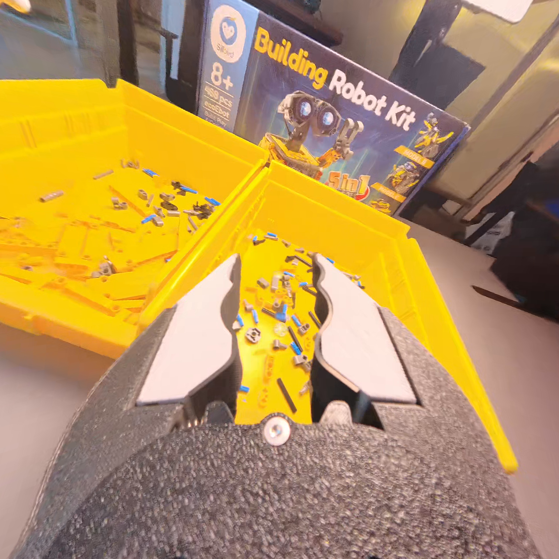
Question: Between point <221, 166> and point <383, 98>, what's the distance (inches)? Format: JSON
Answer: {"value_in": 8.6}

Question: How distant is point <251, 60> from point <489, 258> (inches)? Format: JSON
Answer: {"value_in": 22.7}

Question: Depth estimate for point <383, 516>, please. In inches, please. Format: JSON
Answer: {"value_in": 1.6}

